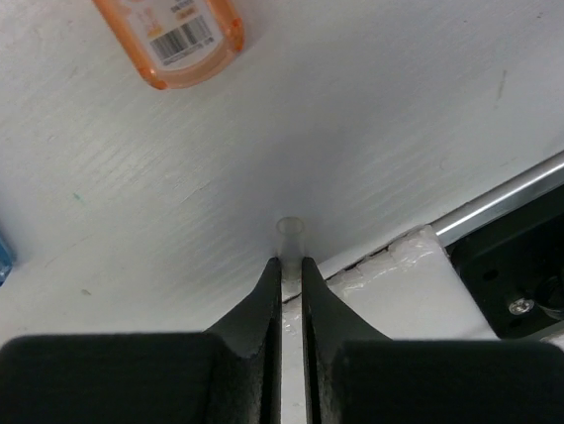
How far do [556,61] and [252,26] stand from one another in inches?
3.48

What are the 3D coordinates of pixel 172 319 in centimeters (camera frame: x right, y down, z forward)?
(-4.6, 4.5, 16.4)

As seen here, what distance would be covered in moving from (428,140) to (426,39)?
31mm

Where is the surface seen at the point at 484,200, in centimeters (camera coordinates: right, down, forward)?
(7.4, -0.4, 13.9)

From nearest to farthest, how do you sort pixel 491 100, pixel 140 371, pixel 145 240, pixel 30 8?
1. pixel 140 371
2. pixel 30 8
3. pixel 491 100
4. pixel 145 240

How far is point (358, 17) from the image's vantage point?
0.099 meters

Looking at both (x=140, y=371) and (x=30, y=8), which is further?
(x=30, y=8)

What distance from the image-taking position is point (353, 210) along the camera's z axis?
0.137 meters

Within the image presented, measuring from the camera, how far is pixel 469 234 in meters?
0.146

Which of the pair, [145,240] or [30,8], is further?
[145,240]

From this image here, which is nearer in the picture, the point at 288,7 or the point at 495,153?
the point at 288,7

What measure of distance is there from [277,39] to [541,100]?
0.276 feet

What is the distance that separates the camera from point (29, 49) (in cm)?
9.8

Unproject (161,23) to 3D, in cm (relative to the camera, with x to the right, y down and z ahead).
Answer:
(-2.6, -4.1, 8.5)

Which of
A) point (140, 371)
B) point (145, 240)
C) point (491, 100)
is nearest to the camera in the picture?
point (140, 371)

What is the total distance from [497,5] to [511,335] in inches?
5.75

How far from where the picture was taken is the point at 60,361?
0.034m

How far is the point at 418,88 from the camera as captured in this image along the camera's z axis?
0.365 ft

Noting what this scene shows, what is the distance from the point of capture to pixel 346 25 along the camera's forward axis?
10.0 centimetres

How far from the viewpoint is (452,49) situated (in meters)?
0.105

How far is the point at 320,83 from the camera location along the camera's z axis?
10.8cm

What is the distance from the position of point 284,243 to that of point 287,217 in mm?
12

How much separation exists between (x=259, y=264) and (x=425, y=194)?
0.217 feet
